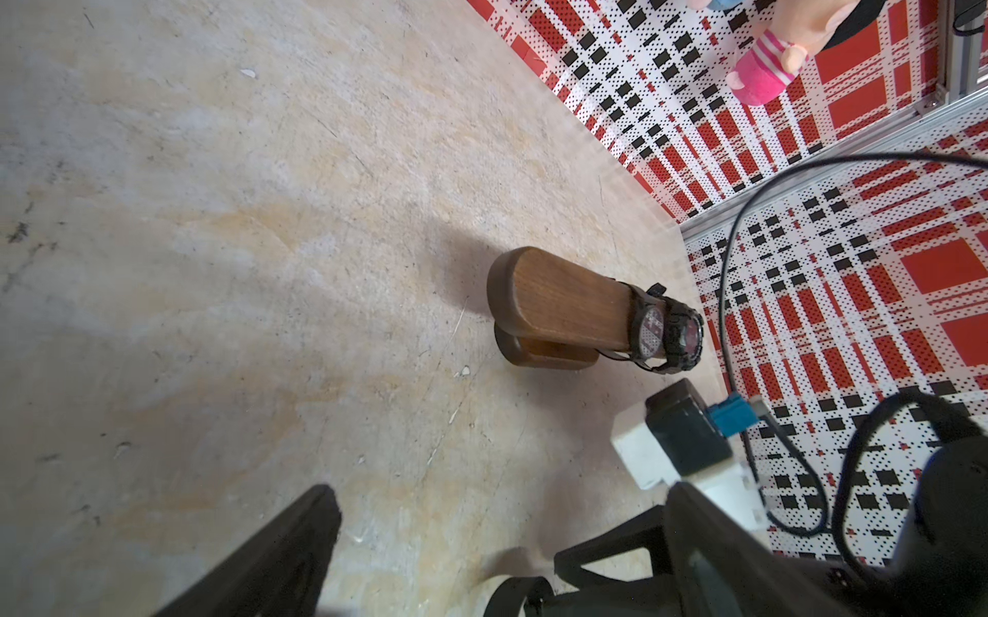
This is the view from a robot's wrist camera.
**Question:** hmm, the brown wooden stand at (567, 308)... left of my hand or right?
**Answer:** right

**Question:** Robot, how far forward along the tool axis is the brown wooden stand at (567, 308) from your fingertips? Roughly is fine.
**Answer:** around 13cm

